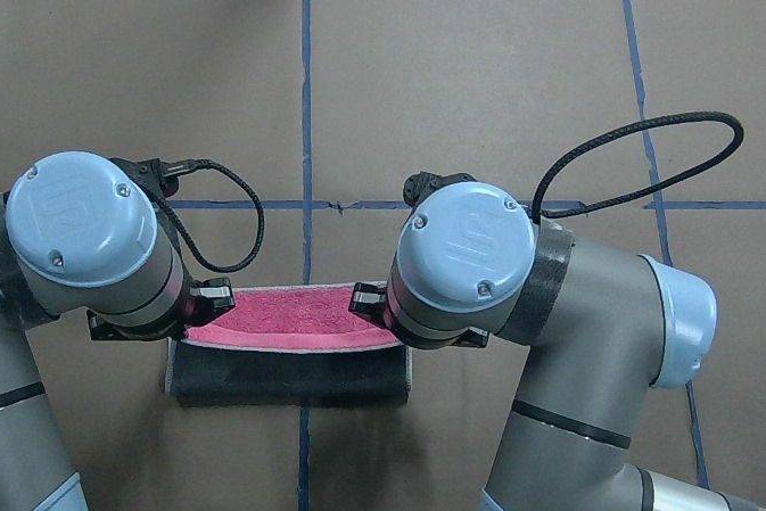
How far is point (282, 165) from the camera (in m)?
0.92
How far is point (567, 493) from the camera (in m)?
0.47
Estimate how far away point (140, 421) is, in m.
0.81
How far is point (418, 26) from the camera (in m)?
0.98
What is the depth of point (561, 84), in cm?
95.8
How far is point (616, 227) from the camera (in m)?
0.89
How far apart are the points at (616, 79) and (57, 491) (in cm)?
80.8
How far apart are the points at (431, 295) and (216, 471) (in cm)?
39.4
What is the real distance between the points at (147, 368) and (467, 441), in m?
0.34
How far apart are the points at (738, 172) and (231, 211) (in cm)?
58.2
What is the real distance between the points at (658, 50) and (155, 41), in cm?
61.7
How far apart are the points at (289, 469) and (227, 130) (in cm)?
40.1
